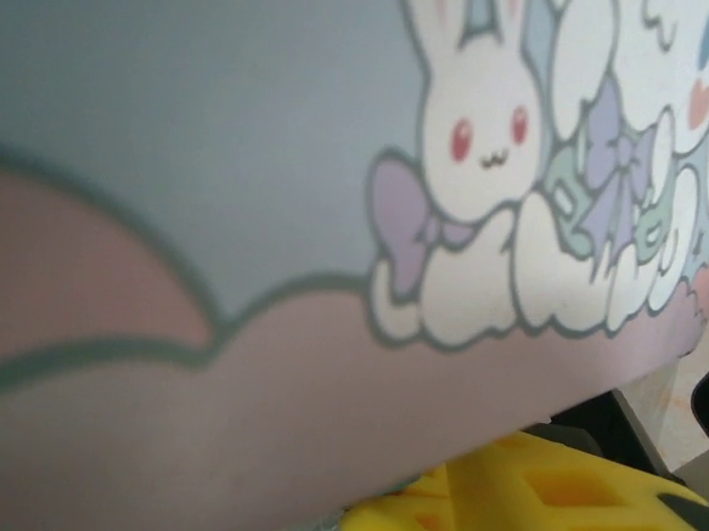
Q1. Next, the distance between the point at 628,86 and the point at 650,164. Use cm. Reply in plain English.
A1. approx 1.3 centimetres

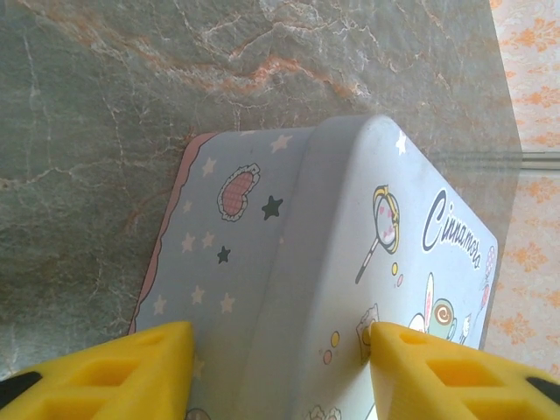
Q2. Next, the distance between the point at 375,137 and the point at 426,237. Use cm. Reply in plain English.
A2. approx 4.9 centimetres

